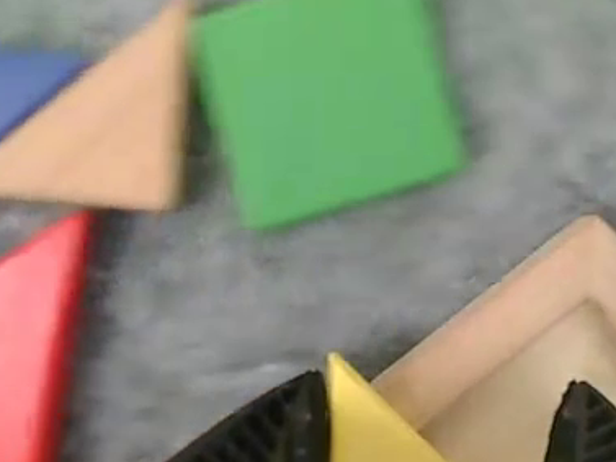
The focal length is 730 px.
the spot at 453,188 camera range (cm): 12.6
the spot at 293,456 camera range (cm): 10.9
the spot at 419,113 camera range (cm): 11.6
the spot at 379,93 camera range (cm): 11.7
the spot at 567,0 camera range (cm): 12.4
